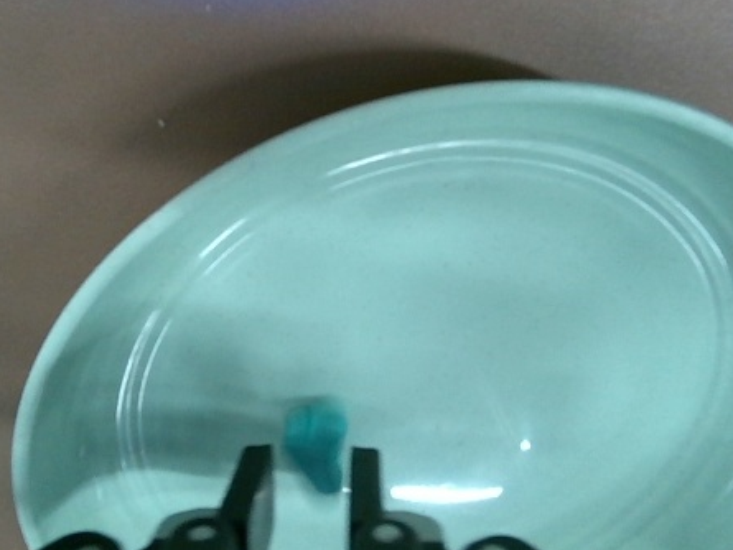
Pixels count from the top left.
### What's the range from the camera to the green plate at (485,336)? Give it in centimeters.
15.3 centimeters.

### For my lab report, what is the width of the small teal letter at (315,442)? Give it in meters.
0.015 meters.

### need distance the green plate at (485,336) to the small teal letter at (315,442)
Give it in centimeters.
4.8 centimeters.

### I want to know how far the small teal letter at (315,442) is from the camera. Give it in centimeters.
15.3 centimeters.

